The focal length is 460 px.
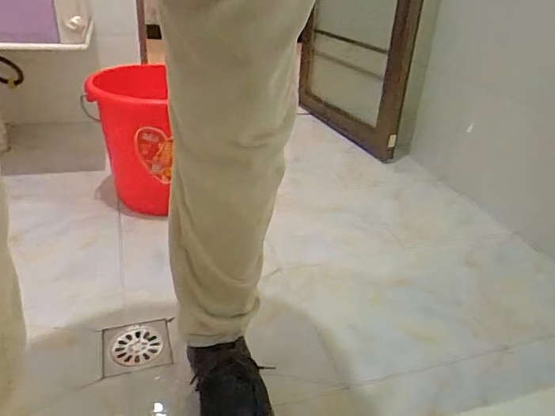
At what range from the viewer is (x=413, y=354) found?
743 mm

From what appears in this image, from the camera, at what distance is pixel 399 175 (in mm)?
1353

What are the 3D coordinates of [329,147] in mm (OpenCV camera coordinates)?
(174, -201, 1517)

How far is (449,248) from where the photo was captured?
3.390 feet

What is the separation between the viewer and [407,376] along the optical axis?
69.9 centimetres

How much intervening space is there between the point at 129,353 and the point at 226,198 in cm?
36.6

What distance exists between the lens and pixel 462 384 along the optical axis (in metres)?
0.74

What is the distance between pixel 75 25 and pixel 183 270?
70.3 centimetres

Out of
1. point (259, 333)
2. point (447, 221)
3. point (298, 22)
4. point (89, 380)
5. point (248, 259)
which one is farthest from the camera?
point (447, 221)

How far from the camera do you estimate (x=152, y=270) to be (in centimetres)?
87.4

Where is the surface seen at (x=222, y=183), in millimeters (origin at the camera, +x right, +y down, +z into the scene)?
(-57, -25, 478)

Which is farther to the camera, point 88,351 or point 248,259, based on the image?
point 88,351

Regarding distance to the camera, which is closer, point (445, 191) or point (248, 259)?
point (248, 259)

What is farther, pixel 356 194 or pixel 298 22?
pixel 356 194

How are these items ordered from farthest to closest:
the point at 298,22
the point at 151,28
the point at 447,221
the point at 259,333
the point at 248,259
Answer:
the point at 151,28
the point at 447,221
the point at 259,333
the point at 248,259
the point at 298,22

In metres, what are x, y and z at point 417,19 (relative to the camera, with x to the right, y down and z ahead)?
(0.381, -0.513, 1.237)

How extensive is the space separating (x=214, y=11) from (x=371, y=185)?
103.1 cm

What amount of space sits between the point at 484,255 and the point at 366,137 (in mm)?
552

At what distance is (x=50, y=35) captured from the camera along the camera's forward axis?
3.194 feet

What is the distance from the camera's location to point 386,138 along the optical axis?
4.478 feet

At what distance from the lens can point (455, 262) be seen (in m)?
1.01

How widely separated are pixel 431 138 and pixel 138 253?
995 millimetres

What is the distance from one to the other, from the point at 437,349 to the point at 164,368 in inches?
16.79
